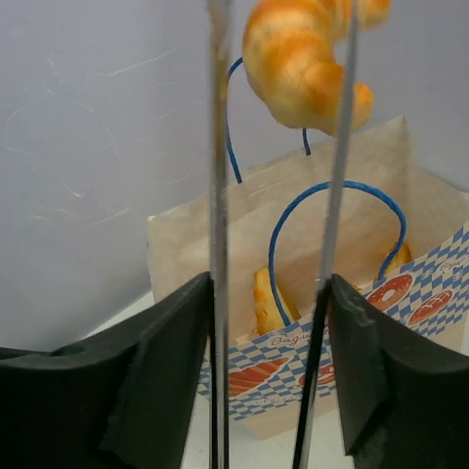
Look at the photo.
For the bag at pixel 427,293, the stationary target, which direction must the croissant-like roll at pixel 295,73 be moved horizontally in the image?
right
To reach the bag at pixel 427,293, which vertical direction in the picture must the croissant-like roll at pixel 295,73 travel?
down
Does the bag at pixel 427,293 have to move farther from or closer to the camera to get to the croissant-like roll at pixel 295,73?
closer
